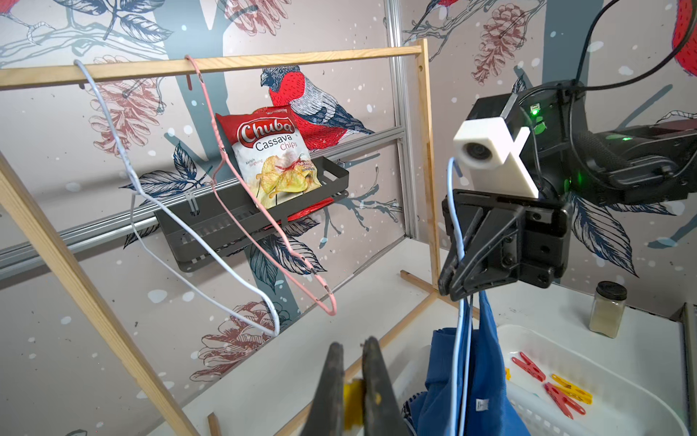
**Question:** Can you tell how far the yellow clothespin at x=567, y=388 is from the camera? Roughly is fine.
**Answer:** approximately 0.45 m

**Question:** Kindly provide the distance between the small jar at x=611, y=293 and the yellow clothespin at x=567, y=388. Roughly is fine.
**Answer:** approximately 0.20 m

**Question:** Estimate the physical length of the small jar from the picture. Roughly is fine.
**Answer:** approximately 0.11 m

